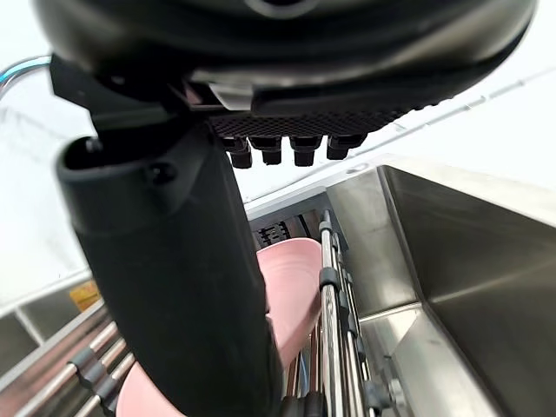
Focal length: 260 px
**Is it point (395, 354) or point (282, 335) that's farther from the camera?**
Point (395, 354)

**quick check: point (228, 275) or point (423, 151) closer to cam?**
Point (228, 275)

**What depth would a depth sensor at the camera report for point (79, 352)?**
24.8cm

